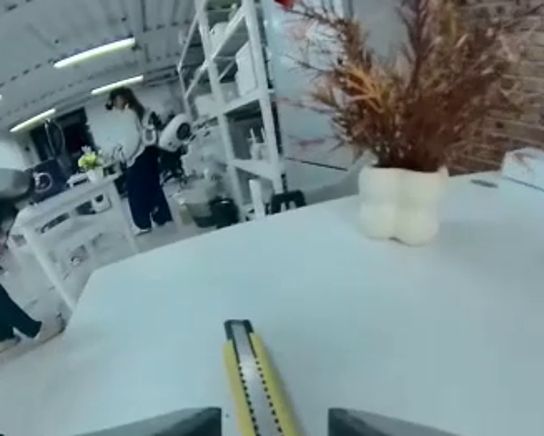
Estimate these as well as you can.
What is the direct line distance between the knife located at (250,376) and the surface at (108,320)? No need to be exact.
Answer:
18 centimeters.
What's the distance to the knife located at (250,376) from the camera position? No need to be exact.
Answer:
13 centimeters.
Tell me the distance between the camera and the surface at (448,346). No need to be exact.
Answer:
14 centimeters.
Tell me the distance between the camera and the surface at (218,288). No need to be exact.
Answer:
24 centimeters.
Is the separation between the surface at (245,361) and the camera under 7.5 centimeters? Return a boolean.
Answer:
False
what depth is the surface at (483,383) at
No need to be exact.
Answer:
11 centimeters.
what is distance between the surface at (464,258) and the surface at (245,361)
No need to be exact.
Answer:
25 centimeters.
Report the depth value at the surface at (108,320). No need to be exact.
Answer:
22 centimeters.
